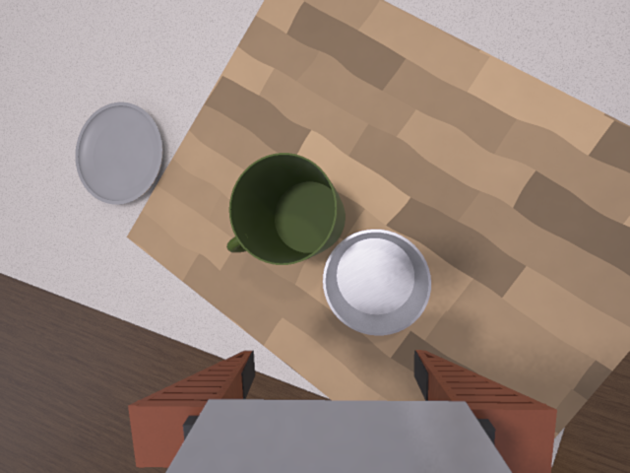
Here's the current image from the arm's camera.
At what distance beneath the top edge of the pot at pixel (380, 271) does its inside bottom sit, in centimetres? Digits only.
5
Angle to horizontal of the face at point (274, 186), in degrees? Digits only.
88
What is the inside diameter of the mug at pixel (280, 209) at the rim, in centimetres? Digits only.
9
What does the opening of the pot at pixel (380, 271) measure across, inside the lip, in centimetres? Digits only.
10
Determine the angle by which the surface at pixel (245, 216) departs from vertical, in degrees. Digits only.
1
